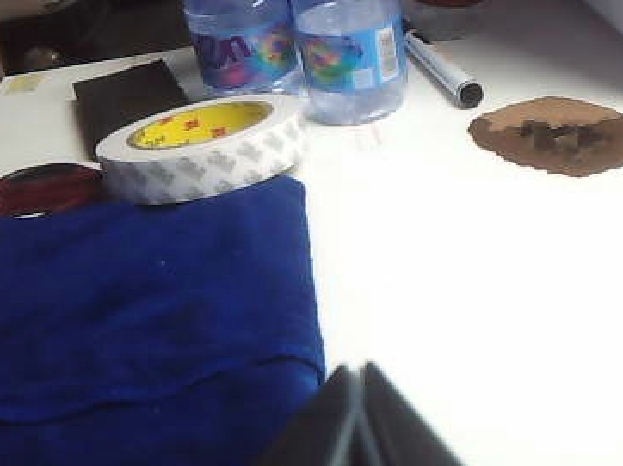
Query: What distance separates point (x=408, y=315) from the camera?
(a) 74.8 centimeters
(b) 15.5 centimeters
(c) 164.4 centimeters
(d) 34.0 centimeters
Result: (d)
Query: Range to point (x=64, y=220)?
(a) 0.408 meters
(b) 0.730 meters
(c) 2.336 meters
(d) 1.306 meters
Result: (a)
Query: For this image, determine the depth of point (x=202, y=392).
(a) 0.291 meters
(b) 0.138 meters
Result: (a)
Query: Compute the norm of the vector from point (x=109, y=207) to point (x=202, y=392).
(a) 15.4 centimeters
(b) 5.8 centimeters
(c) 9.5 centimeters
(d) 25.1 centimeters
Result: (a)
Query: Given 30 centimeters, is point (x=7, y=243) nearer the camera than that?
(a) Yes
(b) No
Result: (b)
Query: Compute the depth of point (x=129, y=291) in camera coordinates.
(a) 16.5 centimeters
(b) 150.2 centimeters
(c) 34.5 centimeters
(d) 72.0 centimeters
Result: (c)
